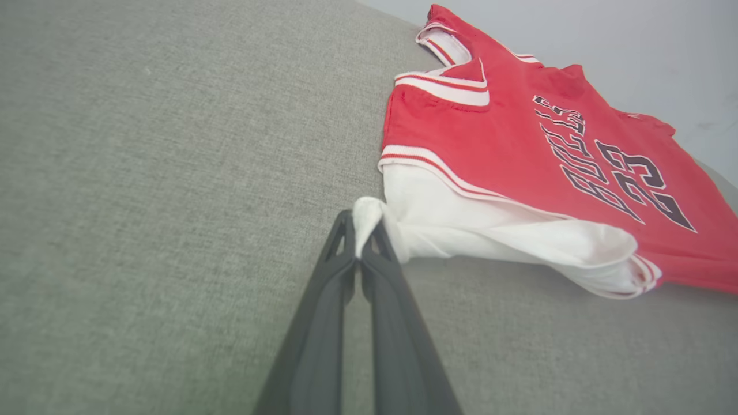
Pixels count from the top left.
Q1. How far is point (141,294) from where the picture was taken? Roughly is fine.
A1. 10cm

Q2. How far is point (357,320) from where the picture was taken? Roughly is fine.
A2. 12cm

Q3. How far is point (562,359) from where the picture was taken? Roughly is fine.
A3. 15cm

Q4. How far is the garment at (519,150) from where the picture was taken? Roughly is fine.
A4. 23cm

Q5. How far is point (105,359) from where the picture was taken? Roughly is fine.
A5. 9cm

